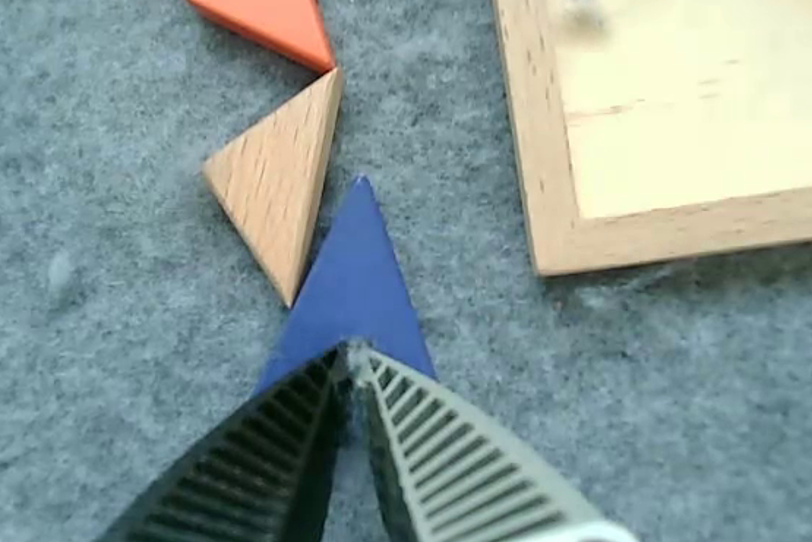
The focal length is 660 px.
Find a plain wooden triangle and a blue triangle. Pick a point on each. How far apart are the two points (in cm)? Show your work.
Plain wooden triangle: at (265, 176), depth ≈ 13.1 cm
Blue triangle: at (353, 296), depth ≈ 12.9 cm
Gap in the image plane ≈ 3.0 cm
Depth gap = 13.1 − 12.9 = 0.2 cm
Total distance = √(gap in the image plane² + depth gap²) = √(3.0² + 0.2²) = 3.0 cm
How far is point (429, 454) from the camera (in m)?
0.10
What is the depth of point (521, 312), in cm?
13.2
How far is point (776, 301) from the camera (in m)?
0.13
